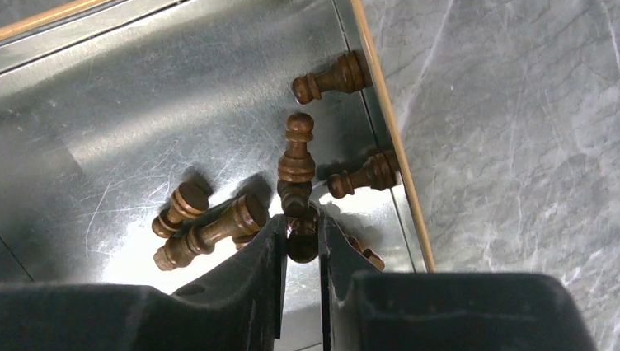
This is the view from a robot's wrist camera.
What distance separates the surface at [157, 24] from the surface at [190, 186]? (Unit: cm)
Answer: ~6.9 cm
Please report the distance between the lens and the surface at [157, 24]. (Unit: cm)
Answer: ~14.7 cm
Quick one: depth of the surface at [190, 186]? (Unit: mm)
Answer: ~163 mm
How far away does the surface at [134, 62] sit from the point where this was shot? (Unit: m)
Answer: ~0.151 m
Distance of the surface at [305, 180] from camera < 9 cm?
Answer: No
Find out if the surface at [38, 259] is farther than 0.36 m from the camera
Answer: No
